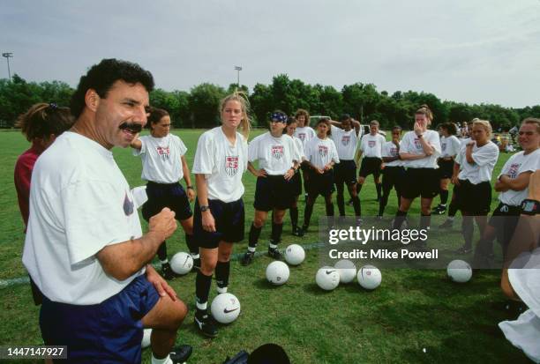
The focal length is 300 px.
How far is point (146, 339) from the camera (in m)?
3.23
